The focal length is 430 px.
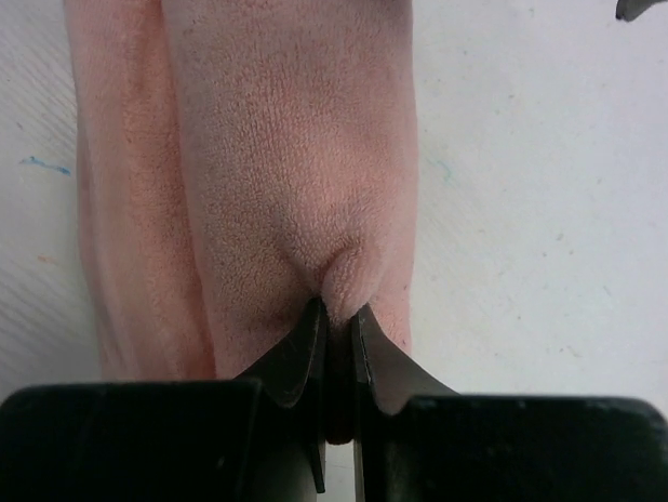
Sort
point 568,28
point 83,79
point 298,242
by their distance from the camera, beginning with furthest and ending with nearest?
point 568,28 → point 83,79 → point 298,242

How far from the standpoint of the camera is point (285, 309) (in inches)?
5.32

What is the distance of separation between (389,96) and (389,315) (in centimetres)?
7.3

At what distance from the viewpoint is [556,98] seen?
0.977 ft

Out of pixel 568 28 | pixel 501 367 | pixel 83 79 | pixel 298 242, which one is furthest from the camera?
pixel 568 28

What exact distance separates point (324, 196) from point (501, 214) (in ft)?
0.578

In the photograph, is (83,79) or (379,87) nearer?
(379,87)

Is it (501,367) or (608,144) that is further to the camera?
(608,144)

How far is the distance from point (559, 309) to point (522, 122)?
0.129m

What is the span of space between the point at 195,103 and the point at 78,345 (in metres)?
0.105

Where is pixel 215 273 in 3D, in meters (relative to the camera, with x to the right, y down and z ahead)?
(-0.039, 0.007, 0.141)

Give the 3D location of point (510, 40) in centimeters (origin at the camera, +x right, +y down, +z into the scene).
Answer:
(11.8, -14.1, 28.3)

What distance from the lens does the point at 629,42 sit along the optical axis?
1.119 ft

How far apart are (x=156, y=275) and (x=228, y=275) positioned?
38 mm

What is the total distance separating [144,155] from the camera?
0.161 meters

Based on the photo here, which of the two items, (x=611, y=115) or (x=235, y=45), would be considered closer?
(x=235, y=45)

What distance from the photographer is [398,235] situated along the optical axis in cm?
13.8

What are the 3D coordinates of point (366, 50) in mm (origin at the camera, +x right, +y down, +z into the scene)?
(10, -64, 135)

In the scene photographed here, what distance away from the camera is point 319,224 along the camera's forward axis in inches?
5.04

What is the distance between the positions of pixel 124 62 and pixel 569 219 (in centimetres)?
28.3

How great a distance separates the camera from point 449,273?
0.811ft

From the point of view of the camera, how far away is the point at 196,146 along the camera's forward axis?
0.465ft

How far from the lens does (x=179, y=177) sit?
0.163 m
